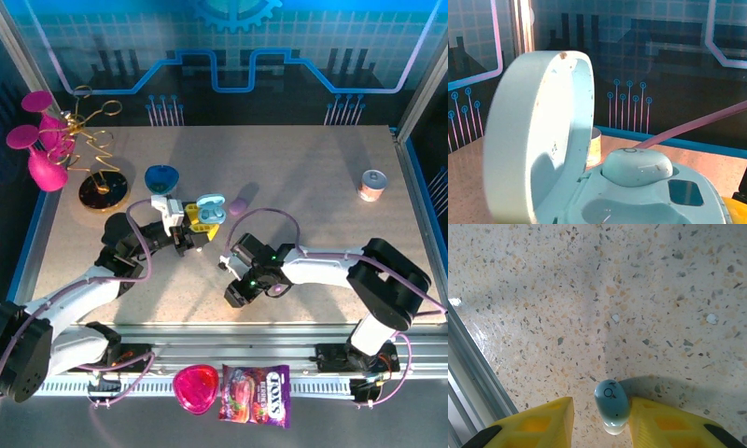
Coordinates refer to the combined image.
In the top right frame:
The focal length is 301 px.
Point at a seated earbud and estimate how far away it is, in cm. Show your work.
Position in the image: (637, 165)
Edges: (602, 167), (672, 167)
Apparent size = 672 - 602 = 70 px
Real size: about 2.0 cm
Distance from the camera = focal length * real size / apparent size = 301 * 2.0 / 70 = 8.6 cm
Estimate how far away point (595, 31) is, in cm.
77.9
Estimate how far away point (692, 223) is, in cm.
6.3
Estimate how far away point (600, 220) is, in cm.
6.8
